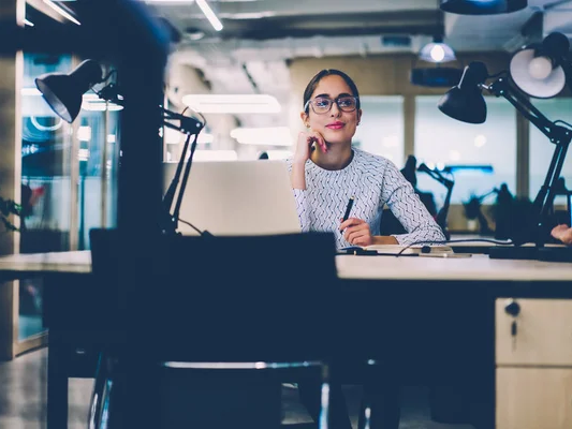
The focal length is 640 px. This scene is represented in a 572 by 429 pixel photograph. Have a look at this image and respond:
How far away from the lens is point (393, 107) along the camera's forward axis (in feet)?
29.8

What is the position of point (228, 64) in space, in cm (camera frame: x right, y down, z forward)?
(-83, -215, 914)

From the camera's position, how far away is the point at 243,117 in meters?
15.7

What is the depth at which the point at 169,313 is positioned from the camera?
1.15 m

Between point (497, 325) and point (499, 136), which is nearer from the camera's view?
point (497, 325)

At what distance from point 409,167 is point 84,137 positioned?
123 inches

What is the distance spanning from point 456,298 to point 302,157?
91 centimetres

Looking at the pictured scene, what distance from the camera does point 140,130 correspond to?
1013 mm

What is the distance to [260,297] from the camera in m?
1.14

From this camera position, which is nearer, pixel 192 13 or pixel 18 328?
pixel 18 328

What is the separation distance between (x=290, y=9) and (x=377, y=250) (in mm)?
5973

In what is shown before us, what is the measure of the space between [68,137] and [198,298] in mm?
4744

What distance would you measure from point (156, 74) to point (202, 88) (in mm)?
10250

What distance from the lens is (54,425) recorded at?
1.71 metres

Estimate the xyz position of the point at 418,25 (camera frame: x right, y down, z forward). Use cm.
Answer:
(162, -232, 783)

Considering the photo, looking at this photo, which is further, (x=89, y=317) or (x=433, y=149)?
(x=433, y=149)

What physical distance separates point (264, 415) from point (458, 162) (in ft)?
26.1

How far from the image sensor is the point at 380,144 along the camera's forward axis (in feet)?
30.0

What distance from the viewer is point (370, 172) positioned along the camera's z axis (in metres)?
2.37

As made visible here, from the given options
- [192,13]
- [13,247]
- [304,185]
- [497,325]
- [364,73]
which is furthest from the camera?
[364,73]

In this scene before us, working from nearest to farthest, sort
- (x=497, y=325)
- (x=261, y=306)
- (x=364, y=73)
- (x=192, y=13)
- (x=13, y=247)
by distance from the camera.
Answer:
(x=261, y=306) < (x=497, y=325) < (x=13, y=247) < (x=192, y=13) < (x=364, y=73)

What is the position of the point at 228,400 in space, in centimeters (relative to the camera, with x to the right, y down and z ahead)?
(-12, 38, 131)

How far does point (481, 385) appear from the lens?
1485mm
